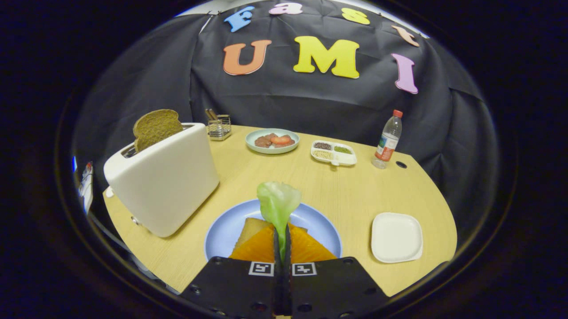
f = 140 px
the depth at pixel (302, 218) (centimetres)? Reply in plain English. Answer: Around 23.4 centimetres.
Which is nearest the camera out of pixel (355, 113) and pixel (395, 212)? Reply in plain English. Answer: Looks like pixel (395, 212).
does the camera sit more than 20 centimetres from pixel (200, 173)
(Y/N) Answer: Y
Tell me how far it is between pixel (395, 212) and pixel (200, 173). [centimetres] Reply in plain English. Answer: Around 44.7 centimetres, point to point.
